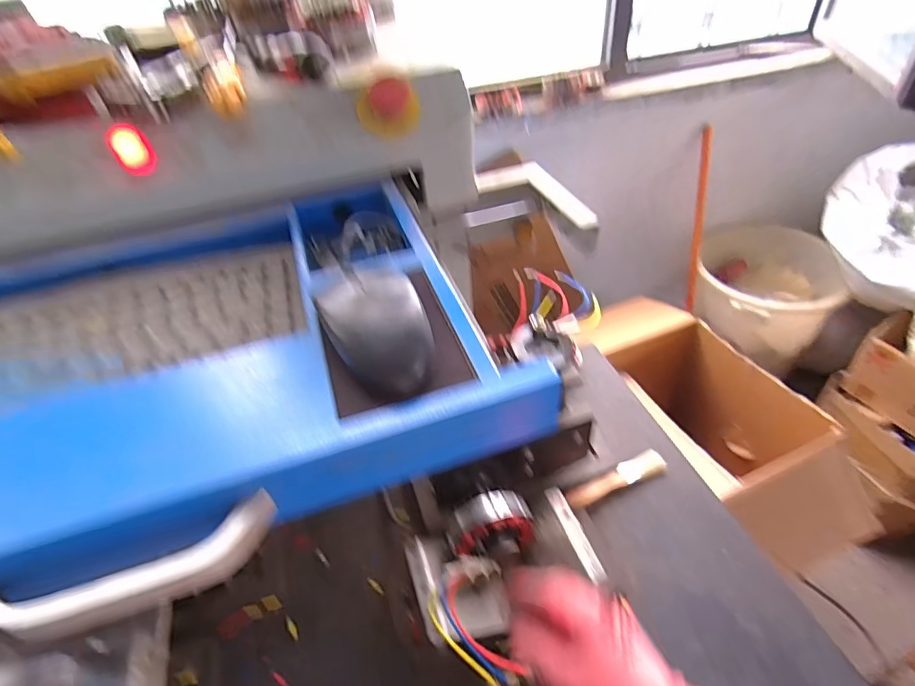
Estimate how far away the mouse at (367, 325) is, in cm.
30.1
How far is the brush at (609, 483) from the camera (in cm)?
63.6
